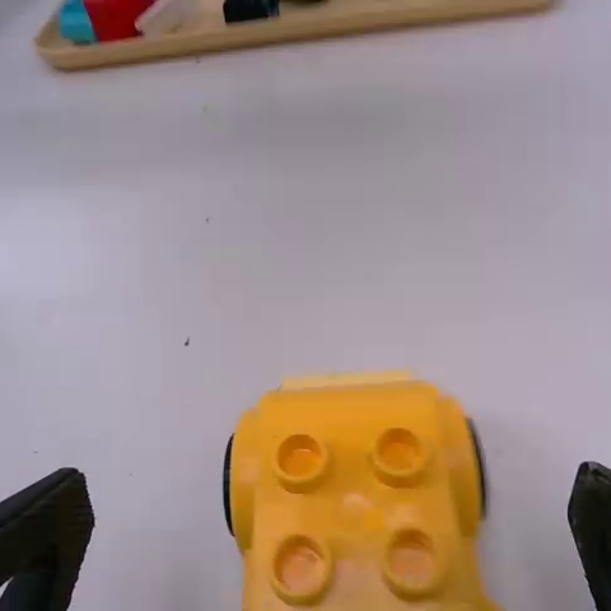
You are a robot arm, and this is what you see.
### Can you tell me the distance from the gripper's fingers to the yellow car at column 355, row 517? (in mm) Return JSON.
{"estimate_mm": 16}

